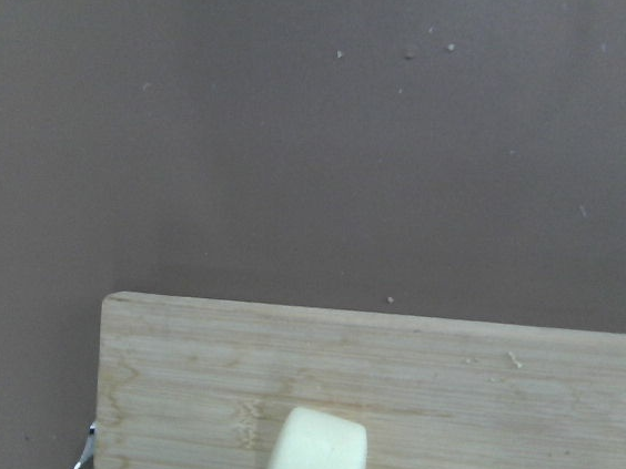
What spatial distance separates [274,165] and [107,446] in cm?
15.1

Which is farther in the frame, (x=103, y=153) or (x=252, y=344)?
(x=103, y=153)

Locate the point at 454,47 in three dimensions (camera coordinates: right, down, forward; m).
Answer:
(0.065, -0.086, 0.235)

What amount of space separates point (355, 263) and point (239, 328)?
0.201ft

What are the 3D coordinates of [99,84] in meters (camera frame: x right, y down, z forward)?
(-0.106, -0.074, 0.259)

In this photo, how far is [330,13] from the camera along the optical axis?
0.796ft

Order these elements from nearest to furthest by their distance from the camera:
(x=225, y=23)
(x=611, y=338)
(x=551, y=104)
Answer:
(x=611, y=338), (x=551, y=104), (x=225, y=23)

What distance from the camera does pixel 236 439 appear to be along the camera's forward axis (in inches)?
8.93

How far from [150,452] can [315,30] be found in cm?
20.9

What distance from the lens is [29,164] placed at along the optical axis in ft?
0.866

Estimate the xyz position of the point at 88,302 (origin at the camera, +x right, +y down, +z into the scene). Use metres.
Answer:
(-0.112, 0.034, 0.259)

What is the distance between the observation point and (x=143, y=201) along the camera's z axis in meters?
0.256

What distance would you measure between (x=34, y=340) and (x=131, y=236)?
74 mm

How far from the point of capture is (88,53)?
260 millimetres

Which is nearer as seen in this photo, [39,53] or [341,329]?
[341,329]

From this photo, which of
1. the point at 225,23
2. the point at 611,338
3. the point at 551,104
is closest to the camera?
the point at 611,338

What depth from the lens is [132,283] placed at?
0.256m

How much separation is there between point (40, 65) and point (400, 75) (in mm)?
180

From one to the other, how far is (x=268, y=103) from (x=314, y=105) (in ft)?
0.074

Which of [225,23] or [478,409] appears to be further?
[225,23]

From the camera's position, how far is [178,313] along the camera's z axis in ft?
0.761

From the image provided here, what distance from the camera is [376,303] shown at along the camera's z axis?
23.9cm

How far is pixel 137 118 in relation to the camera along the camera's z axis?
25.6 cm
